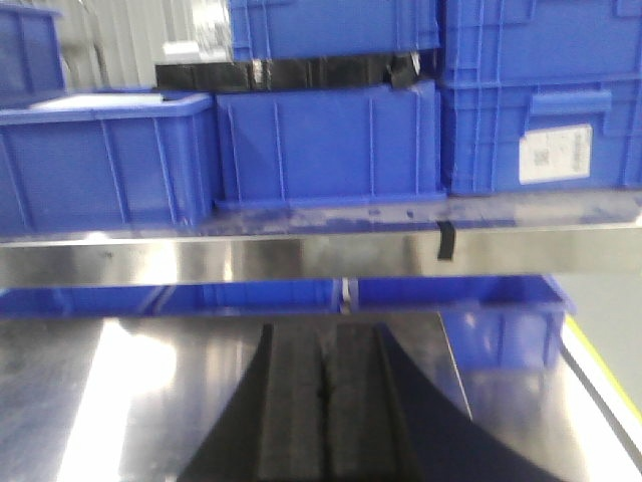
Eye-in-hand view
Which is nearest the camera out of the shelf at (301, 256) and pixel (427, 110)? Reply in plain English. Looking at the shelf at (301, 256) and pixel (427, 110), the camera sits closer to the shelf at (301, 256).
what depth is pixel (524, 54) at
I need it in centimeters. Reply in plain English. The range from the camera to pixel (524, 54) is 67.3 centimeters.
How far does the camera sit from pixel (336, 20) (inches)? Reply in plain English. From where the picture was taken, pixel (336, 20) is about 27.5 inches away.
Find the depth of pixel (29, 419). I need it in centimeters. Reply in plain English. Seen from the camera, pixel (29, 419) lies at a depth of 46.1 centimeters.
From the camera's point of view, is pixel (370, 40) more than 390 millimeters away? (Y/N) Y.
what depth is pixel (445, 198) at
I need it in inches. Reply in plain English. Pixel (445, 198) sits 29.3 inches from the camera.
